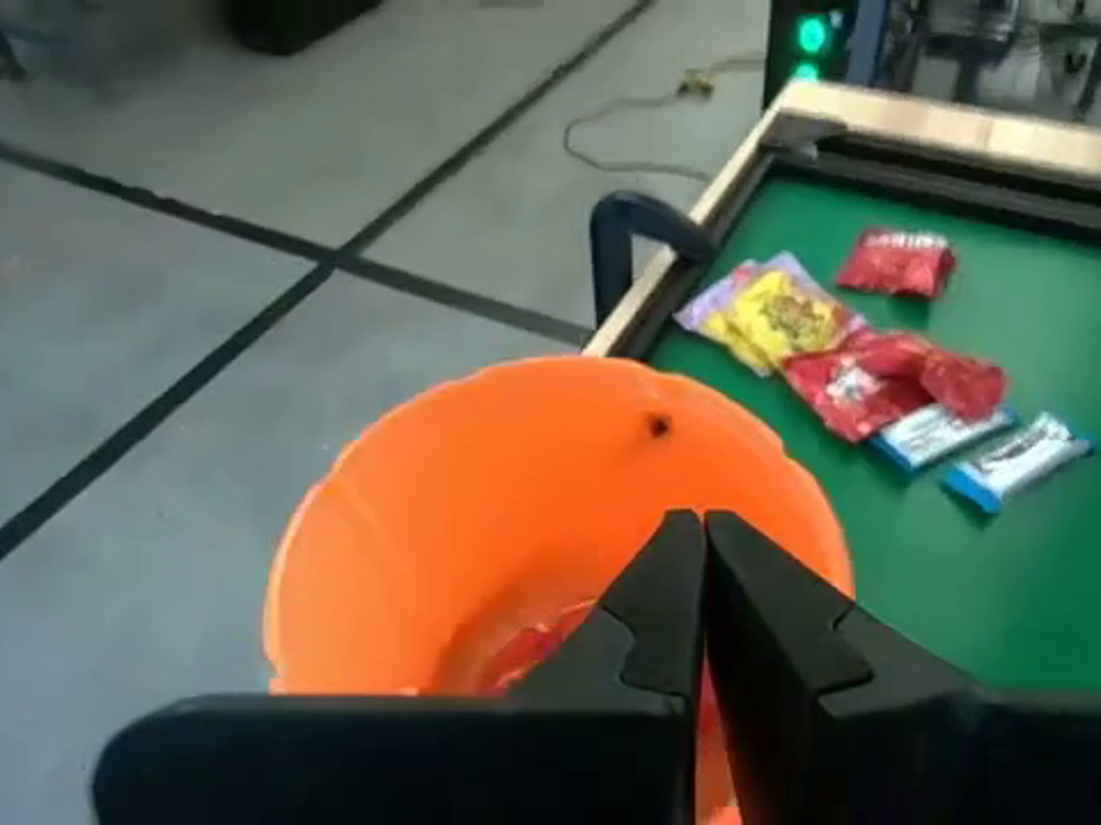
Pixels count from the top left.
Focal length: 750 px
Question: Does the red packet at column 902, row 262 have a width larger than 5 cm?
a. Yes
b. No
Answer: a. Yes

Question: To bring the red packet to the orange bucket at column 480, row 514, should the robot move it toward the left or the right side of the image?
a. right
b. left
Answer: b. left

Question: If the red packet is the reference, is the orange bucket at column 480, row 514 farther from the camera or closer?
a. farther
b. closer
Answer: b. closer

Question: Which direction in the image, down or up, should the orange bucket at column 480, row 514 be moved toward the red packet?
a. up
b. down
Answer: a. up

